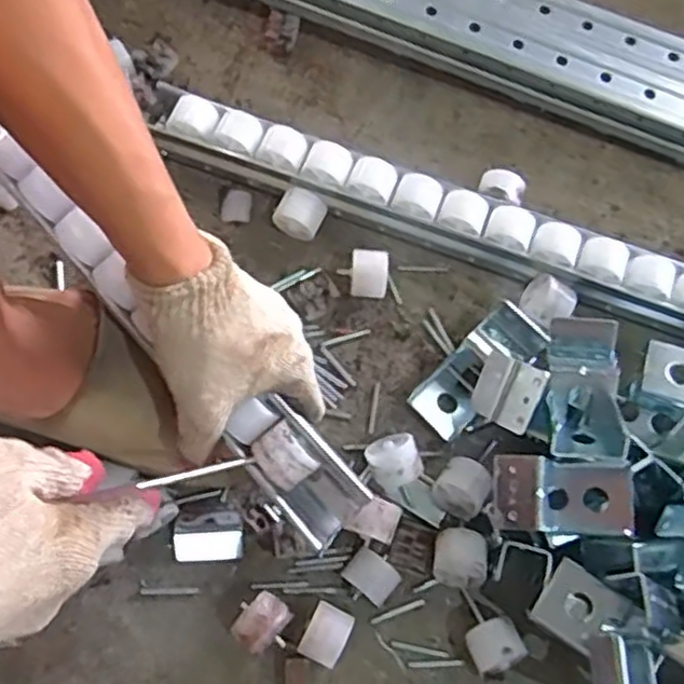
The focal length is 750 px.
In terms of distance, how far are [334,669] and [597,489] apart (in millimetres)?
207

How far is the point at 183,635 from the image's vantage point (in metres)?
0.490

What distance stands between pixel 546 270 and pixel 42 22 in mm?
371

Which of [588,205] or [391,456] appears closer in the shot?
[391,456]

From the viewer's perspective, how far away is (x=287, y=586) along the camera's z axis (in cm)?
50.1

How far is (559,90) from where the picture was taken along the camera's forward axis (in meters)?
0.580

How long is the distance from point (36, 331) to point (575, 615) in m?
0.371

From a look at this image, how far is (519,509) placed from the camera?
456 millimetres

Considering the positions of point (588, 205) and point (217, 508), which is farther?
point (588, 205)

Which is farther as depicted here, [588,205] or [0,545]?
[588,205]

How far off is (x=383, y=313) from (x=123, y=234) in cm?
24.1

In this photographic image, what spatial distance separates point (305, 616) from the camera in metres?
0.490

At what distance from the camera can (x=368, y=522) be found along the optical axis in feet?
1.593

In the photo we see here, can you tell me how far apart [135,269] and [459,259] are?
10.87 inches

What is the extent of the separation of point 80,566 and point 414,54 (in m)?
0.482

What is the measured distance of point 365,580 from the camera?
0.491 metres

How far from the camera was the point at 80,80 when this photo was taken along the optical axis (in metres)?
0.339

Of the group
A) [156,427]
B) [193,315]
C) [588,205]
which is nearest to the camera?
[193,315]

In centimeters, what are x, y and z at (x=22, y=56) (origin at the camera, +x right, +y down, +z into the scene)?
(-13.8, -12.3, 32.6)

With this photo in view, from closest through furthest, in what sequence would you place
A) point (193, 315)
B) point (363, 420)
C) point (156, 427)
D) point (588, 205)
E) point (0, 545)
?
point (0, 545), point (193, 315), point (156, 427), point (363, 420), point (588, 205)

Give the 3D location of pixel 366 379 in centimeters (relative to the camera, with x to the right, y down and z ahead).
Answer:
(1.8, 2.7, 55.2)

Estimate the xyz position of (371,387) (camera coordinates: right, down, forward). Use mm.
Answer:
(22, 34, 548)

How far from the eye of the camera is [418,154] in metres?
0.607
